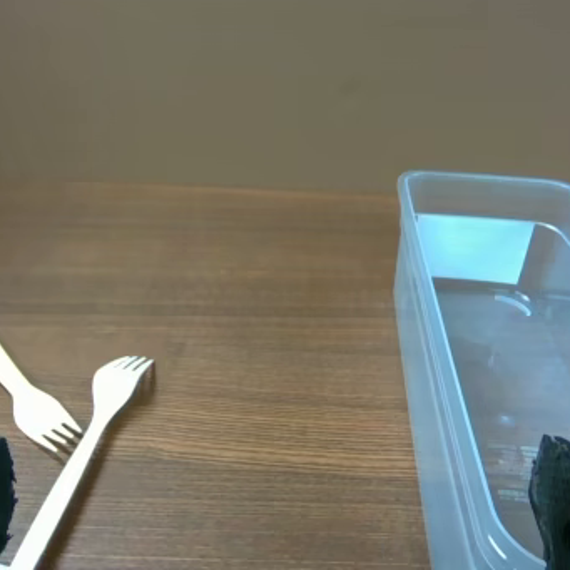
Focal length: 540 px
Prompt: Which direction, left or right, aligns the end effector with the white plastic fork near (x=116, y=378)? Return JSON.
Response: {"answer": "left"}

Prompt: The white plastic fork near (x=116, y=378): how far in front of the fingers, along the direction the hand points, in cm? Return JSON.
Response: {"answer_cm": 19.9}

